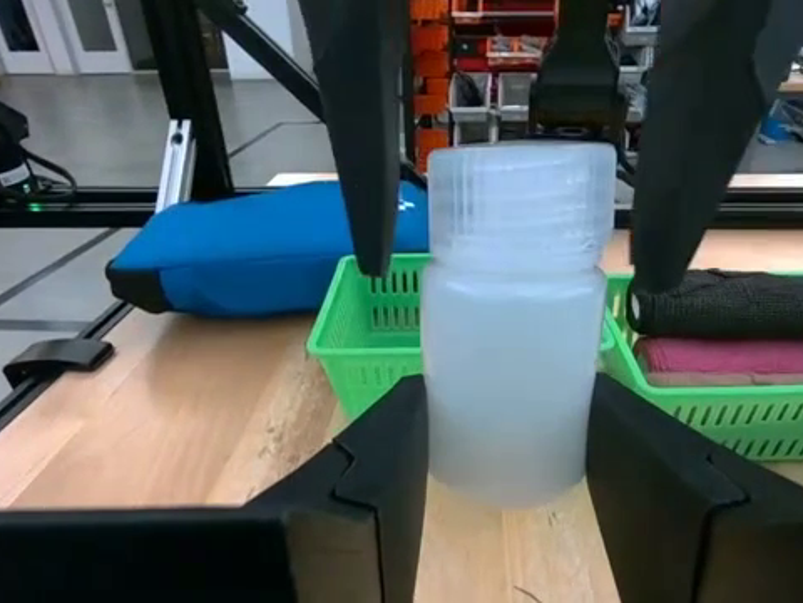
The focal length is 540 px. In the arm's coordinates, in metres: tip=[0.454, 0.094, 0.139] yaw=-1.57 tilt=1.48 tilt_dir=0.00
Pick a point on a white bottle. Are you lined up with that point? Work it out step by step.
White bottle: at (519, 193)
Going straight down, the gripper lands: below the picture
Offset right in the picture ~ 0.001 m
Offset up in the picture ~ -0.014 m (as if seen from straight overhead; perspective puts the point's pixel above the landing spot)
Picture right, in the arm's axes = (cos(yaw), sin(yaw)) = (cos(-1.57), sin(-1.57)) = (0.001, -1.000)
Picture up, in the arm's axes = (-sin(yaw), cos(yaw)) = (1.000, 0.001)
Move = offset right * picture right + offset up * picture up = 0.001 * (0.001, -1.000) + (-0.014) * (1.000, 0.001) = (-0.014, -0.001) m
New position = tip + move = (0.454, 0.094) + (-0.014, -0.001) = (0.440, 0.093) m
Length of the move = sqrt((-0.014)**2 + (-0.001)**2) = 0.014 m
Lined up (within 0.02 m)? 0.014 < 0.02, so yes
